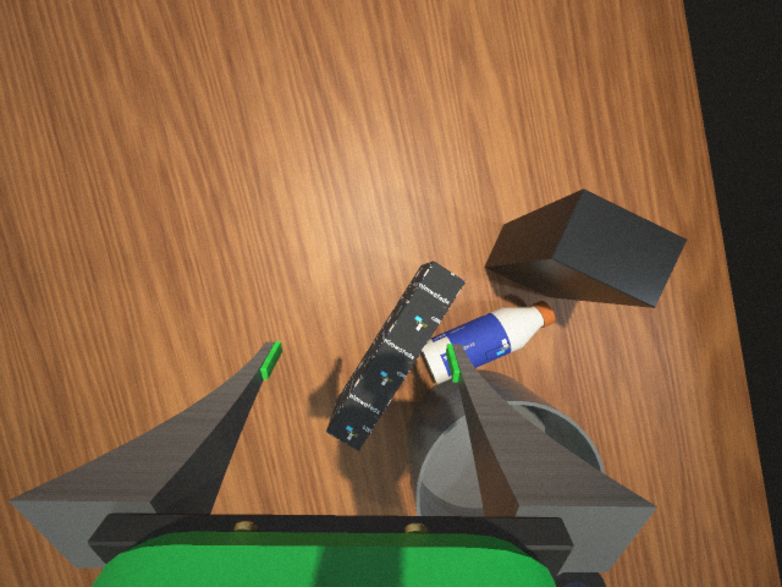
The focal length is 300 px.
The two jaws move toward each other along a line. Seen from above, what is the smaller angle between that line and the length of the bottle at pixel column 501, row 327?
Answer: 24°
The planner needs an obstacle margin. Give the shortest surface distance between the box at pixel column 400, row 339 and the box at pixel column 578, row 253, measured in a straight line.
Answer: 5 cm
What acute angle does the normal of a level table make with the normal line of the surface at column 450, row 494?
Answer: 1°
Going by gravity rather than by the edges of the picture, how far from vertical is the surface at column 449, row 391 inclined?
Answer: 0°
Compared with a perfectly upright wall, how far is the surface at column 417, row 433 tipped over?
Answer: 1°
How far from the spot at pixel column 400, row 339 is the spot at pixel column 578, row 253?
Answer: 17 cm
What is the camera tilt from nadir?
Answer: 3°
